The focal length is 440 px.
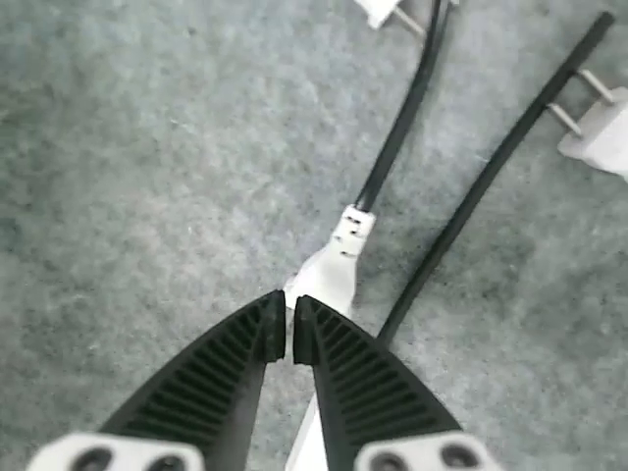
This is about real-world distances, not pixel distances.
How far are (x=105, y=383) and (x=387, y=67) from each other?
15.1 cm

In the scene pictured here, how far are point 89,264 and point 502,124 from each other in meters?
0.15

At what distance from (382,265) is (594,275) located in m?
0.07

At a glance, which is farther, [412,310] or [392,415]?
[412,310]

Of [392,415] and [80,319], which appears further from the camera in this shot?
[80,319]

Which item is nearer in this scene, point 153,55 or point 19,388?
point 153,55

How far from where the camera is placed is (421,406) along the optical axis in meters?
0.09

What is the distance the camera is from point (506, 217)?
0.500 feet

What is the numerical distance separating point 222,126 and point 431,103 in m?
0.07

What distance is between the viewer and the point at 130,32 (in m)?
0.14

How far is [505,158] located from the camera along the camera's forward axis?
0.487 feet

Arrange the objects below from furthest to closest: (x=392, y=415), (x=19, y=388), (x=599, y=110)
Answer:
(x=19, y=388), (x=599, y=110), (x=392, y=415)

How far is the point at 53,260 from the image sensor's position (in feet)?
0.51

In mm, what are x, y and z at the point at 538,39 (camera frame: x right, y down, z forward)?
(69, -63, 143)

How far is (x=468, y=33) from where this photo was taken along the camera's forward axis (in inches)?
5.61

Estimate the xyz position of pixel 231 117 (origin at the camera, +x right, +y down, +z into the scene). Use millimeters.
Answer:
(-31, -40, 147)

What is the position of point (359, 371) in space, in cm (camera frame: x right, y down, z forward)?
(0.8, 3.0, 9.7)

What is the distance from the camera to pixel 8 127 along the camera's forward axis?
148 mm

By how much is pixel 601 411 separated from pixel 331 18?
0.17 meters

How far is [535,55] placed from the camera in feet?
0.47

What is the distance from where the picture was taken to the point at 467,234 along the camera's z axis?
0.504ft

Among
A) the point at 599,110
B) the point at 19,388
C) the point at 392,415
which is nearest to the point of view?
the point at 392,415

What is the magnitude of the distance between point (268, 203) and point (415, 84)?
0.06 meters
